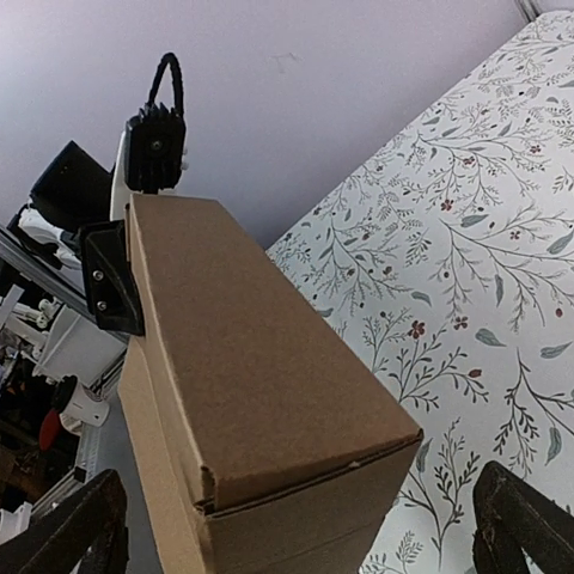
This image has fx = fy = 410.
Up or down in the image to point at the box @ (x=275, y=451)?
up
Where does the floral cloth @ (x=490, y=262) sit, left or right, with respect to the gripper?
right
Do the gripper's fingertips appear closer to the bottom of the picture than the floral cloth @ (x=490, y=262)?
yes
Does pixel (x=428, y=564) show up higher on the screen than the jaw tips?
no
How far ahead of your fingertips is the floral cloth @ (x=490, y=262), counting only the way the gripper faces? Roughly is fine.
11 inches
